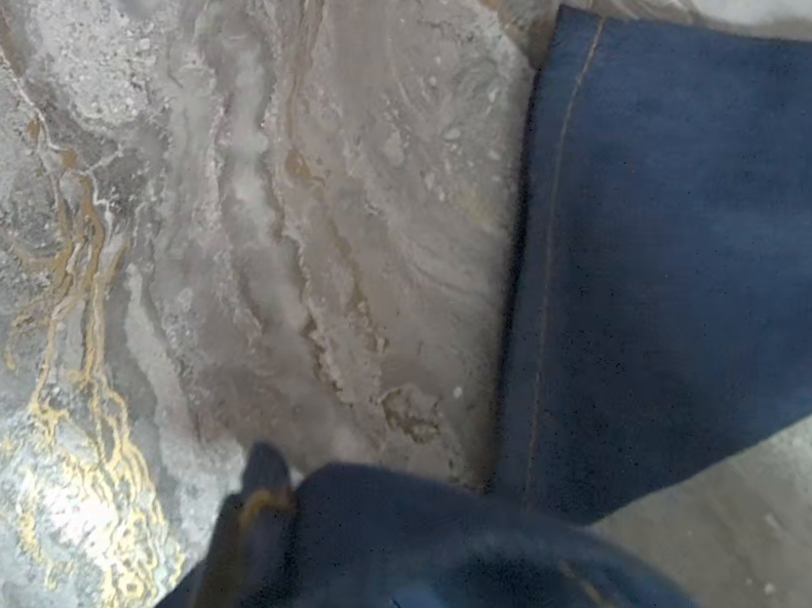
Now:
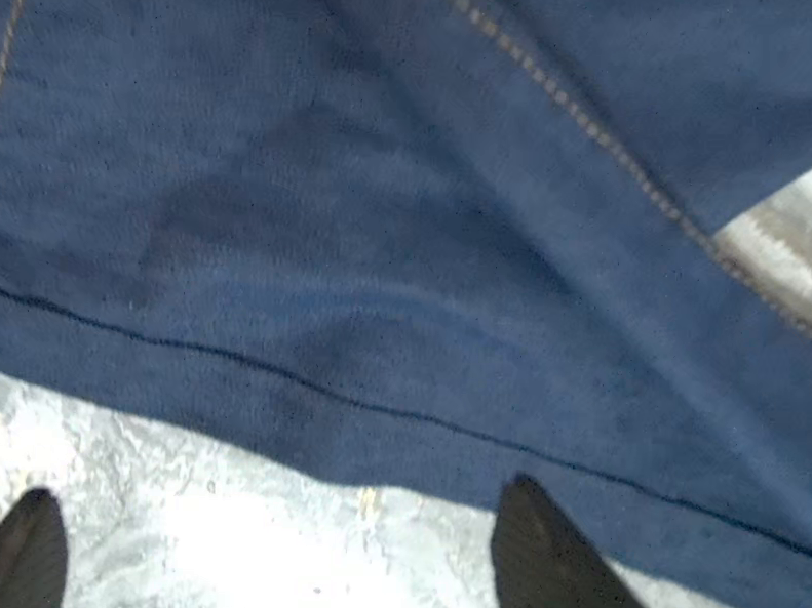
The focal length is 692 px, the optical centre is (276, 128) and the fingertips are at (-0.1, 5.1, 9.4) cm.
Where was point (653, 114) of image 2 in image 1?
[754, 297]
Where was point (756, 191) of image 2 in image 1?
out of view
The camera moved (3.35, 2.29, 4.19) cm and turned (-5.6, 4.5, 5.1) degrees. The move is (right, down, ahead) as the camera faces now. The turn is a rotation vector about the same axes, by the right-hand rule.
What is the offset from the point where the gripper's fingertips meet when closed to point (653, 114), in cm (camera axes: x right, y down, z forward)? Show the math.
Match in image 1: (754, 297)
Lens distortion: small, but non-square pixels can throw off triangulation
Estimated depth: about 21.4 cm
Right of the camera = (x - centre x) * depth / focal length = (653 - 276) * 21.4 / 692 = 11.7 cm
Down from the camera = (y - centre y) * depth / focal length = (114 - 128) * 21.4 / 692 = -0.4 cm
Offset = (right, down, depth) - fingertips = (11.7, -0.4, 21.4) - (-0.1, 5.1, 9.4) = (11.8, -5.5, 12.0) cm
Would the fingertips close on that exact spot? no
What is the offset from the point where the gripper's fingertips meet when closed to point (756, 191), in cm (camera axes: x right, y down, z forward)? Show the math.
Match in image 1: out of view, so can't triangulate
Estimated depth: about 21.8 cm
Right of the camera: about 15.2 cm
Down from the camera: about 1.8 cm
Offset = (right, down, depth) - fingertips = (15.2, 1.8, 21.8) - (-0.1, 5.1, 9.4) = (15.3, -3.3, 12.4) cm
Would the fingertips close on that exact spot? no
